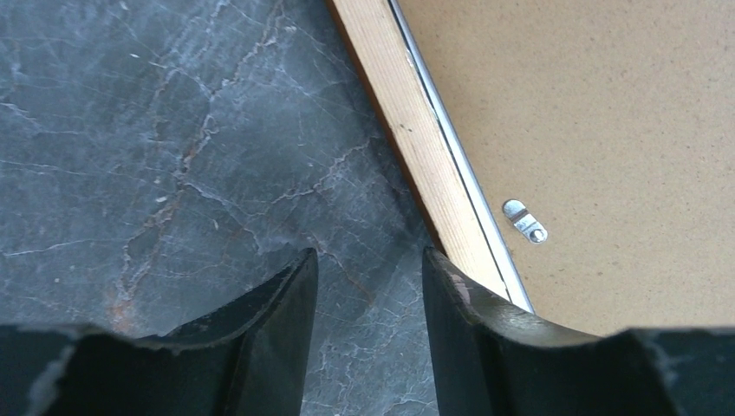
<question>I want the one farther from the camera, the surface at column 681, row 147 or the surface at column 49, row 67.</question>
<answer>The surface at column 681, row 147.</answer>
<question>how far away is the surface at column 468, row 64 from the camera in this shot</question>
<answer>Approximately 13.7 cm.</answer>
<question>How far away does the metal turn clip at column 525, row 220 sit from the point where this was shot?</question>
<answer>Approximately 16.1 cm.</answer>
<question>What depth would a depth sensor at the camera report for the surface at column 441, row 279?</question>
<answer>Approximately 10.7 cm.</answer>
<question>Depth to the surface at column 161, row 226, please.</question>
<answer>Approximately 14.4 cm.</answer>
